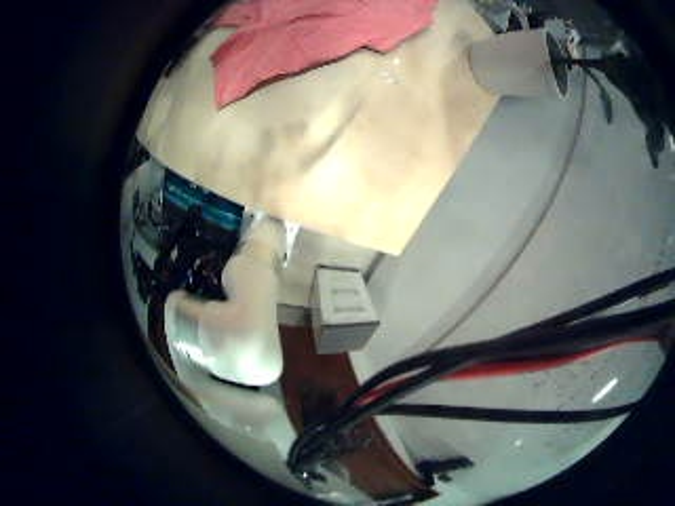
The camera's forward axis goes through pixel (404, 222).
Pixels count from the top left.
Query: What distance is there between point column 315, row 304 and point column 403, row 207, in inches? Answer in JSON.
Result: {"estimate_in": 45.4}
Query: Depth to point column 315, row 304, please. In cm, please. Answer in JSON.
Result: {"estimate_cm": 103.5}
